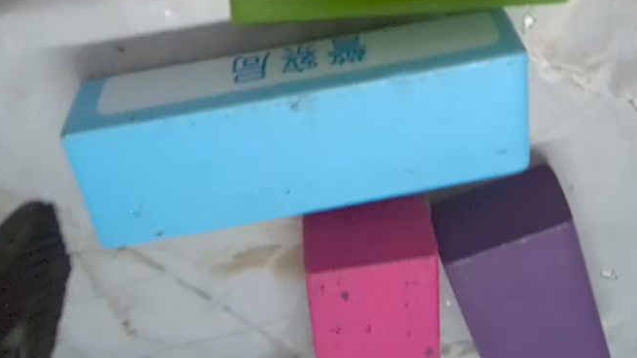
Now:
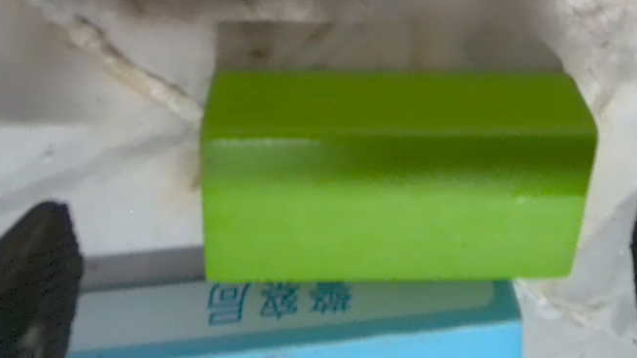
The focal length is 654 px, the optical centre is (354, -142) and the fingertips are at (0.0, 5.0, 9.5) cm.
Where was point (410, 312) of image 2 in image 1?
[422, 55]
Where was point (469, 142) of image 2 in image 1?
out of view
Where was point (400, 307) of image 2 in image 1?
[412, 51]
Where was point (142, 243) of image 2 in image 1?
[166, 21]
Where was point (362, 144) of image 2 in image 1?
out of view
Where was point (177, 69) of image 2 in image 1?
out of view
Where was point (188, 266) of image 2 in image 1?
[212, 42]
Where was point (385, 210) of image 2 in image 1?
out of view
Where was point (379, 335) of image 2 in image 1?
[395, 75]
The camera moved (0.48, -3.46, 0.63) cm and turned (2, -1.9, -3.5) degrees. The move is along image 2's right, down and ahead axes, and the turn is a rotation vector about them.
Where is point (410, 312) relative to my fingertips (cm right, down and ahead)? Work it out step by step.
In image 1: (422, 55)
Lens distortion: small
Without the rotation = (422, 55) rotated by (-2, 1.9, 3.5) degrees = (432, 85)
Disparity in y = 85 - 312 = -227 px
Pixels from centre = 85 - (-142) = 227 px
Depth = (focal length * move down - pixels from centre * move ahead) / disparity = (654 * (-3.46) - 227 * 0.63) / (-227) = (-2262.84 - 143.01) / (-227) = -2405.85 / (-227) = 10.6 cm
Right of the camera: about 0.9 cm
Down from the camera: about 6.9 cm
Offset = (right, down, depth) - fingertips = (0.9, 6.9, 10.6) - (0.0, 5.0, 9.5) = (0.9, 1.9, 1.1) cm
Is that point where the fingertips would close? no
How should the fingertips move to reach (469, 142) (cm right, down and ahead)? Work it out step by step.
In image 1: out of view, so can't triangulate
Depth: about 9.8 cm
Right of the camera: about 1.7 cm
Down from the camera: about 4.0 cm
Offset = (right, down, depth) - fingertips = (1.7, 4.0, 9.8) - (0.0, 5.0, 9.5) = (1.7, -1.0, 0.3) cm
Is that point where the fingertips would close? maybe
